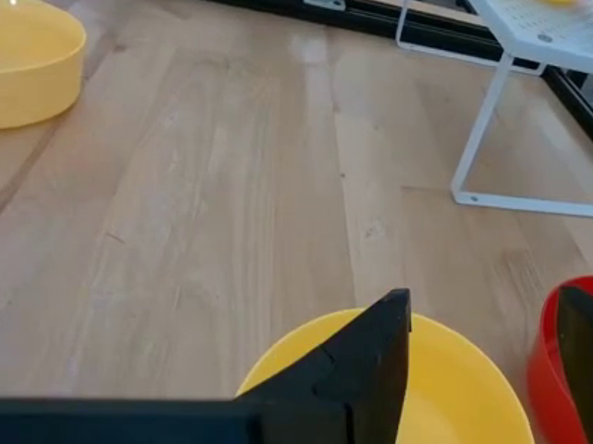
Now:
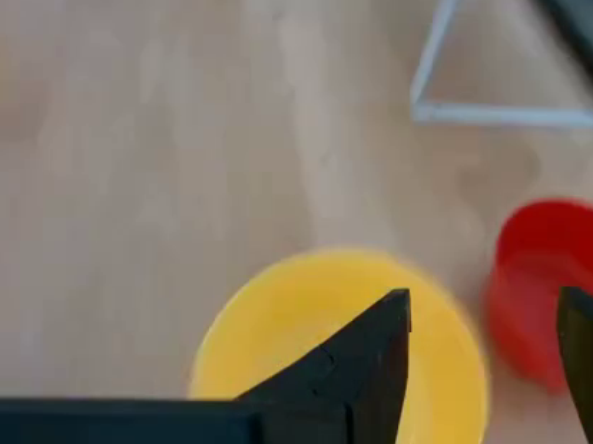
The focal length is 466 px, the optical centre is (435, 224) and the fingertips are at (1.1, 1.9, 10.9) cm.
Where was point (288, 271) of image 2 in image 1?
[325, 322]
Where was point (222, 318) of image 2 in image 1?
[260, 362]
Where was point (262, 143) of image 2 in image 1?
[312, 217]
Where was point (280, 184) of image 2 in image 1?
[325, 253]
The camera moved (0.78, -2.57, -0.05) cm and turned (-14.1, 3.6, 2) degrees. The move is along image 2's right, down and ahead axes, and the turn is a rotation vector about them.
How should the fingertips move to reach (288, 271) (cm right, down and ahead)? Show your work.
In image 1: (325, 322)
Lens distortion: small
Corrected for the turn = (325, 322) rotated by (14.1, -3.6, -2) degrees = (298, 211)
Shift in y = 211 − 271 = -60 px
Pixels from centre = 211 − 224 = -13 px
Depth = (focal length × move down − pixels from centre × move ahead) ÷ shift = (466 × (-2.57) − (-13) × (-0.05)) ÷ (-60) = (-1197.62 − 0.65) ÷ (-60) = -1198.27 ÷ (-60) = 20.0 cm
Right of the camera = (x − centre x) × depth ÷ focal length = (288 − 435) × 20.0 ÷ 466 = -6.3 cm
Down from the camera = (y − centre y) × depth ÷ focal length = (271 − 224) × 20.0 ÷ 466 = 2.0 cm
From the fingertips = (right, down, depth) − fingertips = (-6.3, 2.0, 20.0) − (1.1, 1.9, 10.9) = (-7.4, 0.1, 9.1) cm
Would the fingertips close on that exact spot? no
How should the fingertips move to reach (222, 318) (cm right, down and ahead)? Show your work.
In image 1: (260, 362)
Lens distortion: small
Corrected for the turn = (260, 362) rotated by (14.1, -3.6, -2) degrees = (237, 252)
Shift in y = 252 − 318 = -66 px
Pixels from centre = 252 − 224 = 28 px
Depth = (focal length × move down − pixels from centre × move ahead) ÷ shift = (466 × (-2.57) − 28 × (-0.05)) ÷ (-66) = (-1197.62 − (-1.4)) ÷ (-66) = -1196.22 ÷ (-66) = 18.1 cm
Right of the camera = (x − centre x) × depth ÷ focal length = (222 − 435) × 18.1 ÷ 466 = -8.3 cm
Down from the camera = (y − centre y) × depth ÷ focal length = (318 − 224) × 18.1 ÷ 466 = 3.7 cm
From the fingertips = (right, down, depth) − fingertips = (-8.3, 3.7, 18.1) − (1.1, 1.9, 10.9) = (-9.4, 1.8, 7.2) cm
Would the fingertips close on that exact spot? no
